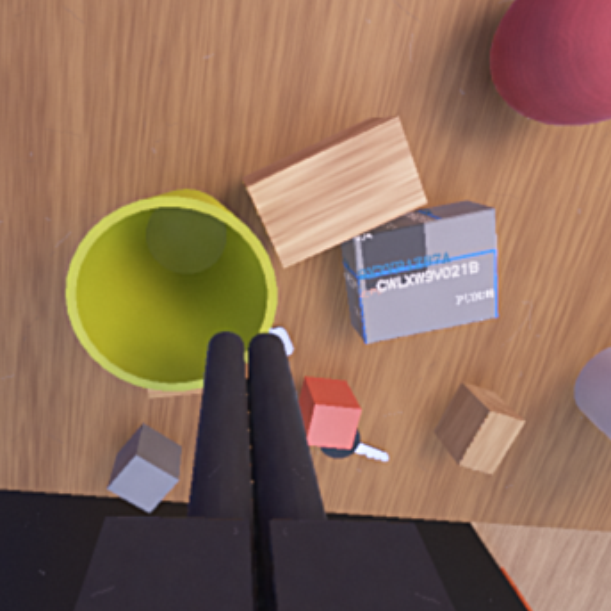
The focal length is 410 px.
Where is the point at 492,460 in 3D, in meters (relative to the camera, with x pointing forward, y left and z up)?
(0.274, -0.098, -0.080)

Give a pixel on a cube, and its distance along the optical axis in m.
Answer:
(328, 412), 0.237 m

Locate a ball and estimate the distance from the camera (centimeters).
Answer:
(601, 34), 14.9 centimeters

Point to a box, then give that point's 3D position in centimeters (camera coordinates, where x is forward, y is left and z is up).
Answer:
[423, 271], at (21.6, -5.4, 2.1)

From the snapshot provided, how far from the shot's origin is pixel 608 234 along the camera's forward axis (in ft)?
0.852

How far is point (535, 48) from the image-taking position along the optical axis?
160mm

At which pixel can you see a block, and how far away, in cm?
(335, 189), 17.7 cm

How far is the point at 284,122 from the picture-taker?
190mm

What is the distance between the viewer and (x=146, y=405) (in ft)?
0.787

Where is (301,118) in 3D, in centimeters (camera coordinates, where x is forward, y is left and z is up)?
(19.1, 0.4, 9.5)

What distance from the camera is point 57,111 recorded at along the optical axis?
16.1 centimetres

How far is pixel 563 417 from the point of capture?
0.311m

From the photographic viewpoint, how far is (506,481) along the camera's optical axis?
32.5 centimetres

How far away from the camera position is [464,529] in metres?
0.797

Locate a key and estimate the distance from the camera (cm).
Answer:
[355,449], 28.2 cm

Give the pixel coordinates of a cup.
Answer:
(168, 287)
